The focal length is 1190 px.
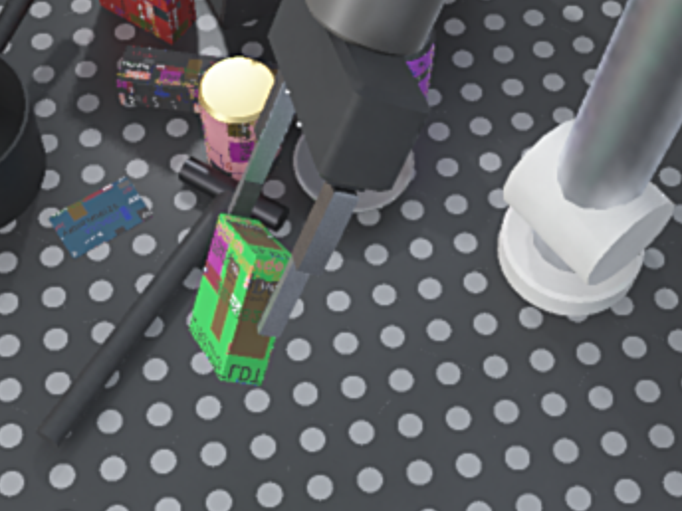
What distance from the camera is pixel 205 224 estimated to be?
1112mm

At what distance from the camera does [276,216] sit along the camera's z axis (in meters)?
1.12

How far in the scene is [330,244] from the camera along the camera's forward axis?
2.025 feet

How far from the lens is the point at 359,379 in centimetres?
106.8

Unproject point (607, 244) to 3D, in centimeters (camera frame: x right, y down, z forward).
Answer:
(22.1, -0.9, 98.7)

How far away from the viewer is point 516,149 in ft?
3.90

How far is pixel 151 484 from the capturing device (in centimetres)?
101.9

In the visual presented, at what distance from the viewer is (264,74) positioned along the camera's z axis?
109.2 centimetres

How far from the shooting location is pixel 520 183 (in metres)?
1.03

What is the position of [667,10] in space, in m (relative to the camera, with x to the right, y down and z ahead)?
(0.223, -0.167, 0.812)

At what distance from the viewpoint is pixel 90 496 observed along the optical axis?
39.87 inches
